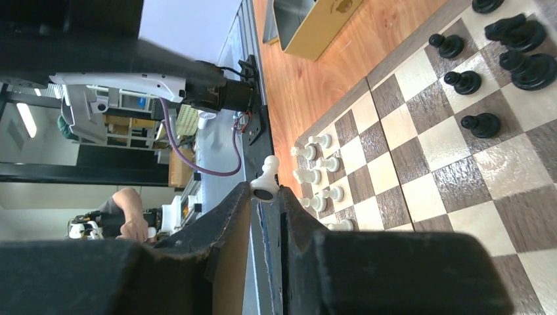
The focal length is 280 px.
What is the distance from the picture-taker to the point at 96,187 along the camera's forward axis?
402.2cm

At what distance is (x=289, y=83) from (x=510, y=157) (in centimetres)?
34.5

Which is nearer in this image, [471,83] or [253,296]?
[471,83]

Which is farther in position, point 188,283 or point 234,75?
point 234,75

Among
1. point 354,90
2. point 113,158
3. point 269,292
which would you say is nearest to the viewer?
point 354,90

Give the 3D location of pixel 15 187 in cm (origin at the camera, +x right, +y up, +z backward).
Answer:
(-342.9, -41.2, -367.4)

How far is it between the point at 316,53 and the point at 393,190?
0.762 ft

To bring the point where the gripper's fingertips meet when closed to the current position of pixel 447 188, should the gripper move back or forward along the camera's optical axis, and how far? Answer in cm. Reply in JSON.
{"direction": "forward", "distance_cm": 4.4}

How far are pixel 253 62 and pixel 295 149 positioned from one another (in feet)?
1.150

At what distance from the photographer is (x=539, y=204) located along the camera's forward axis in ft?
0.490

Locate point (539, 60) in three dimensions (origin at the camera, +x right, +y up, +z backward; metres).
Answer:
(0.140, 0.051, -0.148)

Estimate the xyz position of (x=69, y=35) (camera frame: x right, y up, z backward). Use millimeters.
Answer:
(-109, 64, -147)

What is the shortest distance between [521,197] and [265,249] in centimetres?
39.0

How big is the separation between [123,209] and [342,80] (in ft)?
3.294

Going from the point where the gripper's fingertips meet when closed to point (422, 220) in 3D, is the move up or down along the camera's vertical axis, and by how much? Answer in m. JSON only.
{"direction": "down", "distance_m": 0.030}

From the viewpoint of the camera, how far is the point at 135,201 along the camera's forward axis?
108.0 cm

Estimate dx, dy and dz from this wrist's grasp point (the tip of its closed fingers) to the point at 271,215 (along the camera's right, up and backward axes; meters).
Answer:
(-0.001, -0.084, -0.333)

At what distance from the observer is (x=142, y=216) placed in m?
1.047

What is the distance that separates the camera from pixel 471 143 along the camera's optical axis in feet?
0.597

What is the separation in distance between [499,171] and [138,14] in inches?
10.02

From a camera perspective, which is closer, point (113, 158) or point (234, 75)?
point (234, 75)

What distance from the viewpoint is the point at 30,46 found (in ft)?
0.453

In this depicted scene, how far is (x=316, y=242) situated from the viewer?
0.112ft

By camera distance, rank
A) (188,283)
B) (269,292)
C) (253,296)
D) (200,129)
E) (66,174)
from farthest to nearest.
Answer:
(66,174)
(200,129)
(253,296)
(269,292)
(188,283)

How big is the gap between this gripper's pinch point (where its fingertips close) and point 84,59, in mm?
121

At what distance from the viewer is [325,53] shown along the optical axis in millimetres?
381

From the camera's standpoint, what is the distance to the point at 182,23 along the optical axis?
0.761 metres
